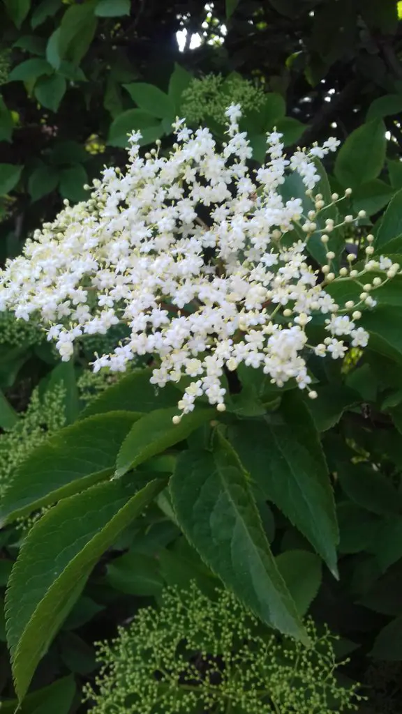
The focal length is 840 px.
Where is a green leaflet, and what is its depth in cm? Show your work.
Position in the image: (63, 566)
Edges: (17, 692), (119, 480)
Size in pixels = sqrt((119 - 17)**2 + (692 - 480)**2) = 235 px
Real size ~ 9.5 cm
Distance = focal length * real size / size in pixels = 840 * 9.5 / 235 = 34.0 cm
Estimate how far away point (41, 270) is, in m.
0.363
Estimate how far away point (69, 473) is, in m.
0.365
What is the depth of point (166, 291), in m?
0.338
